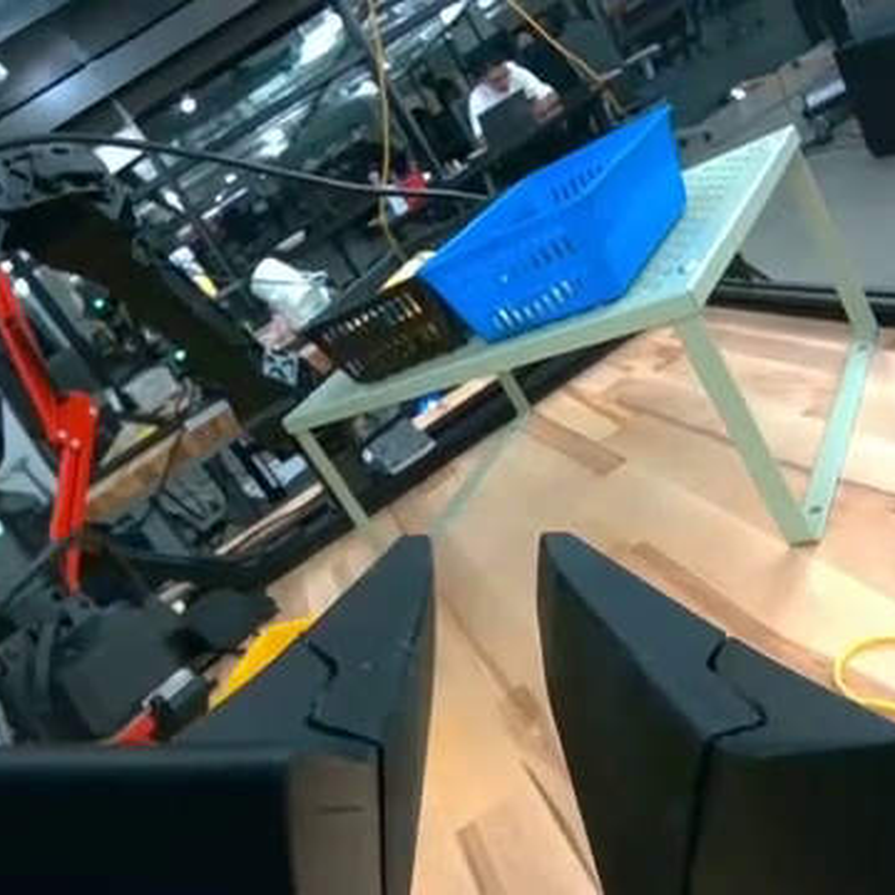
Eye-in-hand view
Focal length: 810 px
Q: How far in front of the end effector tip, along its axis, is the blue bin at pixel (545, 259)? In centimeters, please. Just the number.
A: 31.8
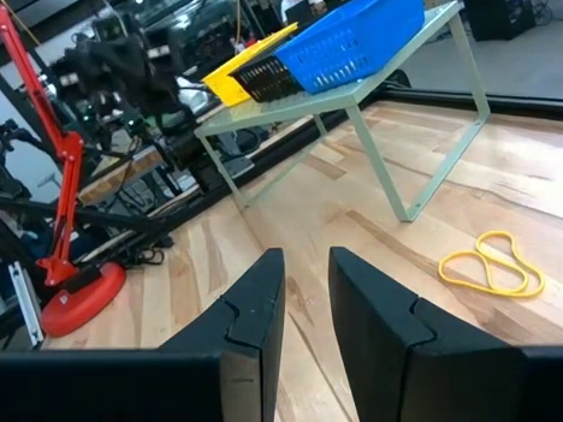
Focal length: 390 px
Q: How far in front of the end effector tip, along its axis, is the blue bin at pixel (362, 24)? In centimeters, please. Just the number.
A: 33.9
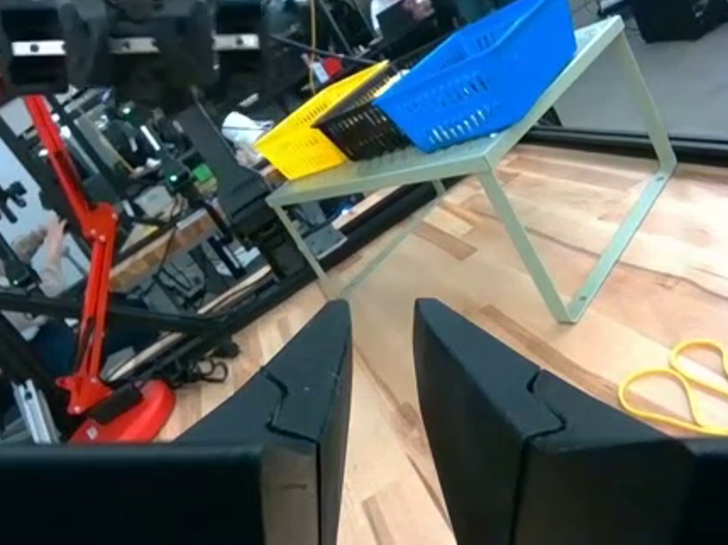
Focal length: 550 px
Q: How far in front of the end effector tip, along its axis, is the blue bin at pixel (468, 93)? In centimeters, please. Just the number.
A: 30.2
